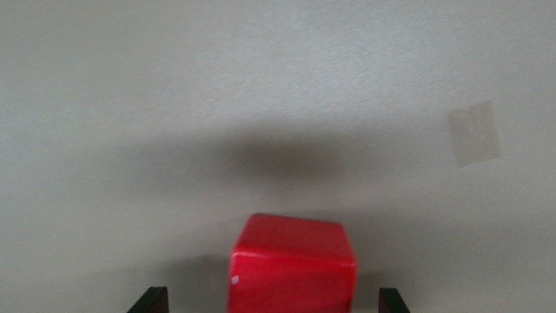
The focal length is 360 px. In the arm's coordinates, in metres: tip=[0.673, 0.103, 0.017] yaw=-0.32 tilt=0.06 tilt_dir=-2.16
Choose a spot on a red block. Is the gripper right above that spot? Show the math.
Red block: pixel (289, 291)
Where the gripper would land: (274, 296)
Offset right in the picture ≈ 0.008 m
Offset up in the picture ≈ 0.013 m
Picture right, in the arm's axes = (cos(yaw), sin(yaw)) = (cos(-0.32), sin(-0.32)) = (0.949, -0.315)
Picture up, in the arm's axes = (-sin(yaw), cos(yaw)) = (0.315, 0.949)
Move = offset right × picture right + offset up × picture up = 0.008 × (0.949, -0.315) + 0.013 × (0.315, 0.949) = (0.012, 0.010) m
New position = tip + move = (0.673, 0.103) + (0.012, 0.010) = (0.685, 0.113) m
Length of the move = √(0.012² + 0.010²) = 0.016 m
Lined up (within 0.02 m)? 0.016 < 0.02, so yes
